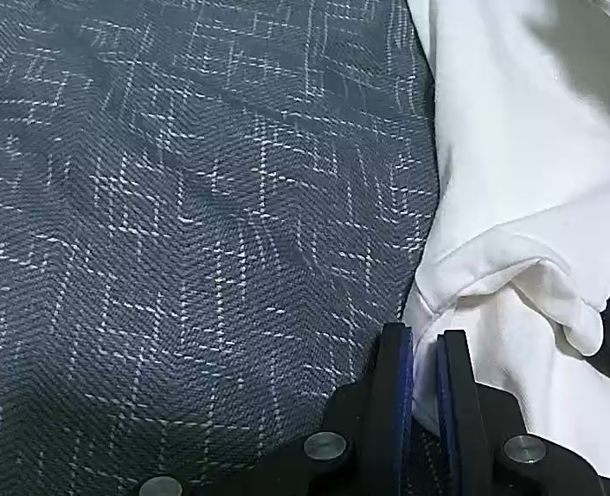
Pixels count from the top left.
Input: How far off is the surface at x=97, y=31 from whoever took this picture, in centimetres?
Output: 13.7 cm
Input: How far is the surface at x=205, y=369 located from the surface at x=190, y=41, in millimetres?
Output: 94 mm
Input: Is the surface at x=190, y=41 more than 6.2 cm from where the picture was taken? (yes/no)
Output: yes
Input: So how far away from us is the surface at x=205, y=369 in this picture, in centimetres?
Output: 10.1 cm
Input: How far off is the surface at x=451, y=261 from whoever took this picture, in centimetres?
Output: 12.4 cm
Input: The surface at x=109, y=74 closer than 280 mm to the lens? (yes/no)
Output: yes
